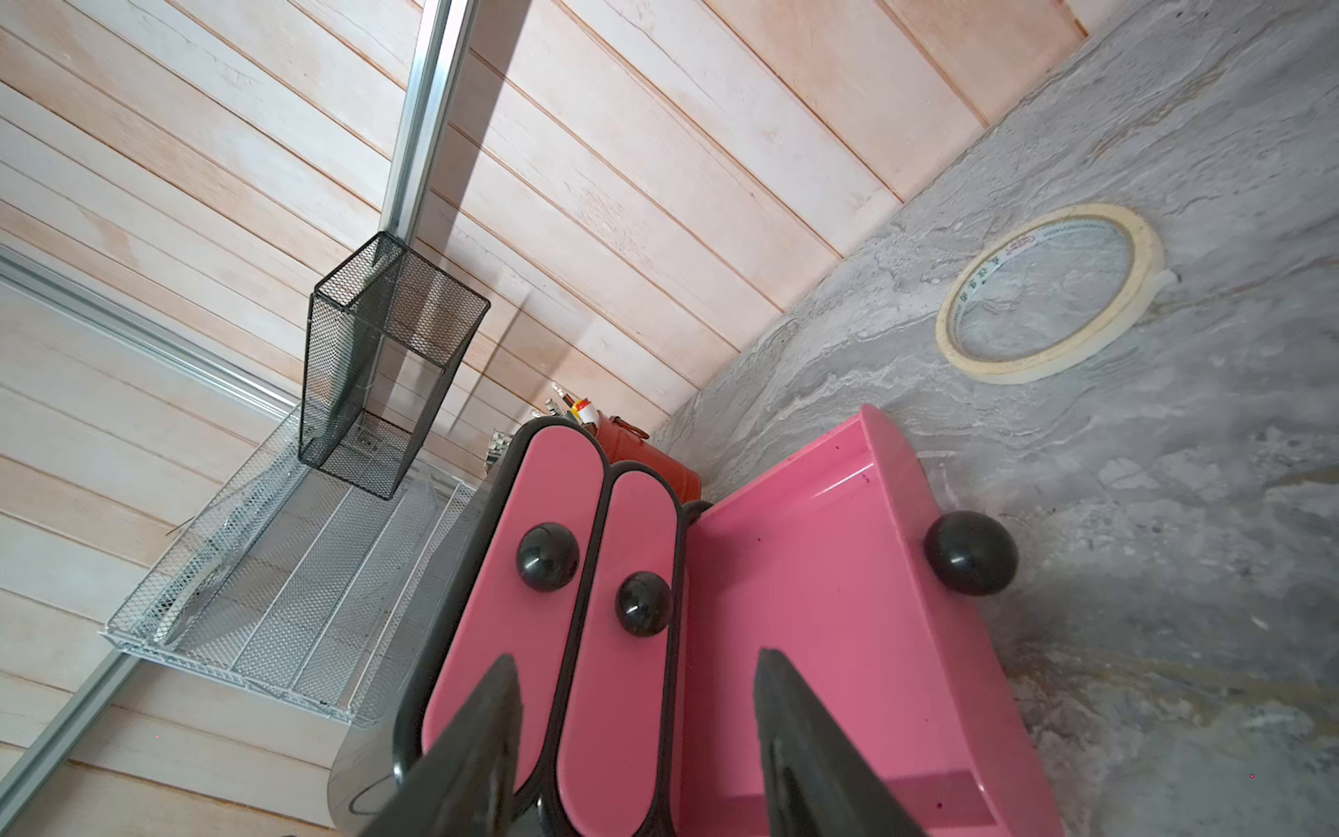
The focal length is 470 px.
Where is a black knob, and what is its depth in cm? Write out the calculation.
Position in the image: (546, 553)
Edges: (516, 557), (579, 557)
Apparent size = 579 - 516 = 63 px
Physical size: about 2.9 cm
Depth = focal length * physical size / apparent size = 470 * 2.9 / 63 = 21.6 cm
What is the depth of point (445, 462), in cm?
84.1
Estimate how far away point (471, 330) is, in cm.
51.9
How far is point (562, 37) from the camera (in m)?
0.398
